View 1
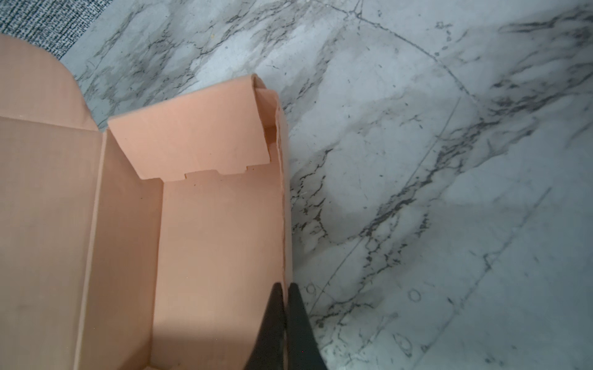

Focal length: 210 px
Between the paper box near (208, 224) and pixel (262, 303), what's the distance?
~5.6 cm.
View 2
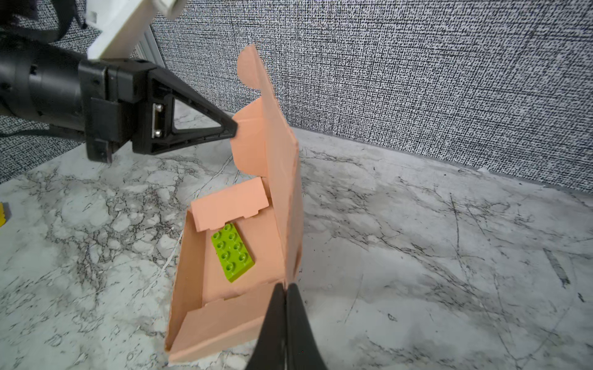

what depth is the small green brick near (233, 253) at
~23.1 cm.
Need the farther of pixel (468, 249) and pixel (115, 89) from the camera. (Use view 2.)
Pixel (468, 249).
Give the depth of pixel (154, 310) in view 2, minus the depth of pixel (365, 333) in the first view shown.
11.3 cm.
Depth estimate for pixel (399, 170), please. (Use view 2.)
~36.1 cm.
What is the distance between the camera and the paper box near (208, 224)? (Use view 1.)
~13.4 cm.
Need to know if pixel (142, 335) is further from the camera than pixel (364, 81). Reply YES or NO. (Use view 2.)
NO.
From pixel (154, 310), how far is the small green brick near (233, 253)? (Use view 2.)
~9.8 cm.
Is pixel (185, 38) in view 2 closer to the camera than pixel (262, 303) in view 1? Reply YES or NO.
NO.
